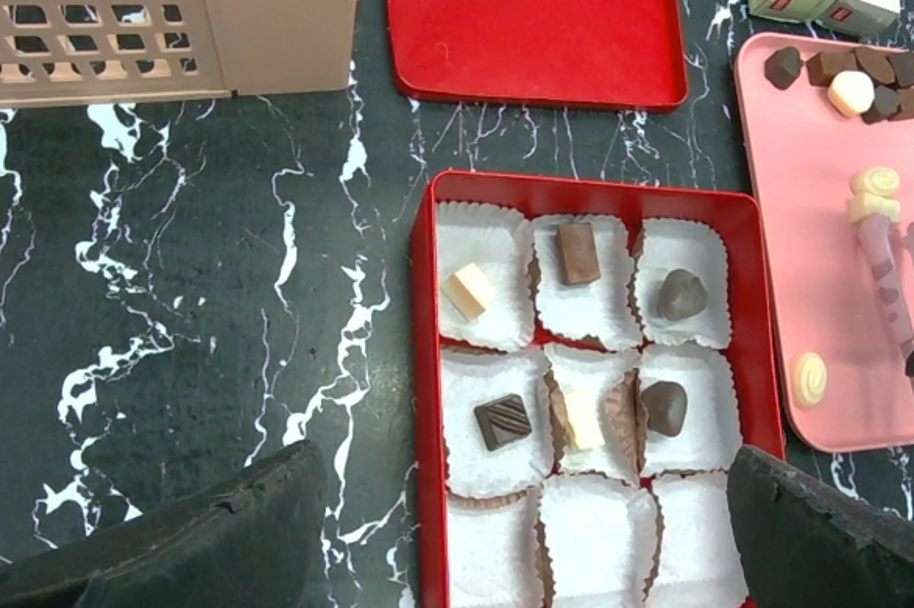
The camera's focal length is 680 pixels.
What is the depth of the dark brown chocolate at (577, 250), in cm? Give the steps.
Real size ≈ 3.7 cm
Endpoints: (574, 224), (582, 284)
Size in the image = √((582 − 574)² + (284 − 224)²) = 61 px
Distance from the camera = focal length × real size ÷ size in the image = 680 × 3.7 ÷ 61 = 41.2 cm
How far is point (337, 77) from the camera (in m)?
0.39
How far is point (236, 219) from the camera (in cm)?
37.1
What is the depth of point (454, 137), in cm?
41.6
